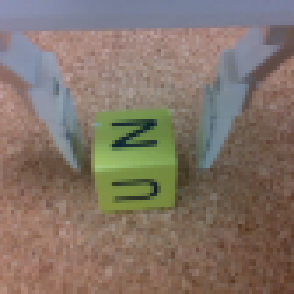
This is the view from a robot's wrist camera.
1. open gripper how much for the block near (134, 159)?
about 3.5 centimeters
2. How far back from the lens is the block near (134, 159)?
about 15.3 centimeters
